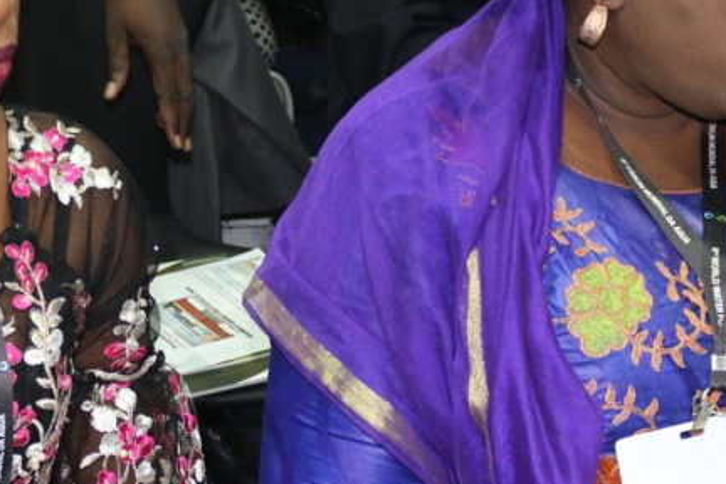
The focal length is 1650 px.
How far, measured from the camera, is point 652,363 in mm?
1694

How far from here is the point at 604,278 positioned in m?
1.71

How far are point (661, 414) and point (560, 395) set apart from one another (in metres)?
0.15

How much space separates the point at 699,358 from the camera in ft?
5.62

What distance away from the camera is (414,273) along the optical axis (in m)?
1.63

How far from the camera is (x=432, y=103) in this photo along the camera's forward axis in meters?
1.71

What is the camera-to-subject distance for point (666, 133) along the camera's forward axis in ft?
5.92

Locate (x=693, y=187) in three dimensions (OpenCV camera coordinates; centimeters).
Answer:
(36, -6, 181)

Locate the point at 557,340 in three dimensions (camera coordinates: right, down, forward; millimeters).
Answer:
(191, 97, 1637)

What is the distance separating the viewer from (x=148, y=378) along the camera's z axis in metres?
1.74

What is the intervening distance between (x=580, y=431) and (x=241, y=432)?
170 centimetres

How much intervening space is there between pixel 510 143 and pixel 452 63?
0.13 meters

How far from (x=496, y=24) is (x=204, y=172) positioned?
1194 mm

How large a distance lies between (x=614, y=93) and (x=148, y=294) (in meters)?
0.54

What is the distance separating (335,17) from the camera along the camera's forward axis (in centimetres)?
338

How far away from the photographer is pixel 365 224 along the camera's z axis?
165cm

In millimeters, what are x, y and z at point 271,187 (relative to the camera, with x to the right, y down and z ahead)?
(-167, -100, 3008)

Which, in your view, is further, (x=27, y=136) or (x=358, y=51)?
(x=358, y=51)

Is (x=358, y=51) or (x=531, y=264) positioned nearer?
(x=531, y=264)

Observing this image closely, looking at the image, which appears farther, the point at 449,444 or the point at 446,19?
the point at 446,19

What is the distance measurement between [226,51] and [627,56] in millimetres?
1401
